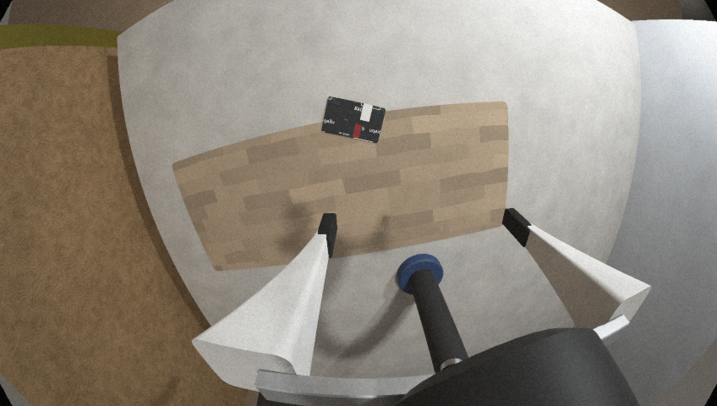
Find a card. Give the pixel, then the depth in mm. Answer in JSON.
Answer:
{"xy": [353, 119], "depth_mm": 350}

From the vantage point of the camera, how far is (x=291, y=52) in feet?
1.006

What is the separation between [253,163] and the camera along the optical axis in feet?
1.213

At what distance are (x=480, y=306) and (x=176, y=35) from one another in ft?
2.773

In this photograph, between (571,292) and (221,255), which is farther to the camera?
(221,255)

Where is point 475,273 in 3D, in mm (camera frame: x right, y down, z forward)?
(250, 151, 480)

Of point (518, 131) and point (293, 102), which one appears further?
point (518, 131)

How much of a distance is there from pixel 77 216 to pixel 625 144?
1.218m

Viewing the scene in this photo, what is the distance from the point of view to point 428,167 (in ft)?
1.259

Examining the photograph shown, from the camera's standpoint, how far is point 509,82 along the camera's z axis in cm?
32.9

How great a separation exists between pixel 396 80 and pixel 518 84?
21.8 cm

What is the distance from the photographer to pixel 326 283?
470 mm

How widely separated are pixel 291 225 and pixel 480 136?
35.1cm

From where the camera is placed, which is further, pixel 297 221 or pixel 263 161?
pixel 297 221

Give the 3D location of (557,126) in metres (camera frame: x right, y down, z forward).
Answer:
(0.383, -0.147, 0.357)

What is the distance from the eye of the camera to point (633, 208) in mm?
409

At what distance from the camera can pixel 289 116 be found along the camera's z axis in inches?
13.59

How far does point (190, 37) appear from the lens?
27.8cm
